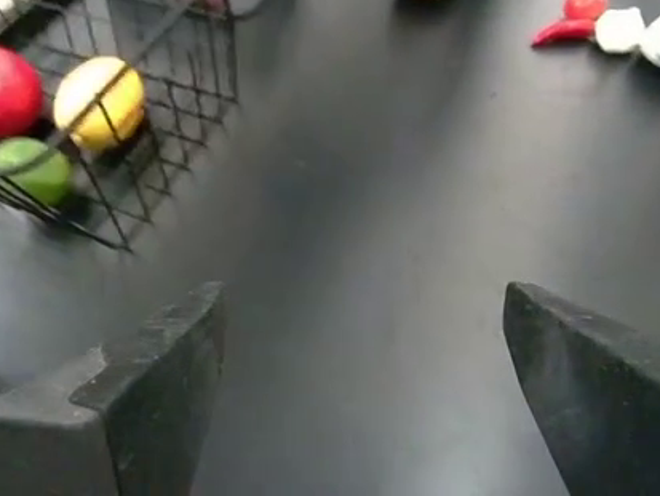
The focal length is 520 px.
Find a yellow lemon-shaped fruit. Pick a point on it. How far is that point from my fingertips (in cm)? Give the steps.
Where the fingertips would meet: pixel (369, 303), depth ~ 11.0 cm
Yellow lemon-shaped fruit: pixel (95, 133), depth ~ 36.7 cm
Ahead = object depth - fingertip depth = 36.7 - 11.0 = 25.7 cm
Right of the fingertips ~ -17.1 cm
Down from the fingertips ~ -7.5 cm
Distance = sqrt(ahead**2 + right**2 + down**2) = sqrt(25.7**2 + (-17.1)**2 + (-7.5)**2) = 31.8 cm
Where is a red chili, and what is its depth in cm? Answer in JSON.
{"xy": [566, 29], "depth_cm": 43.7}
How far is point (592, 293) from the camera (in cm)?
31.2
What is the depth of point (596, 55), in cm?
43.4
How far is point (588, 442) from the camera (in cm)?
7.8
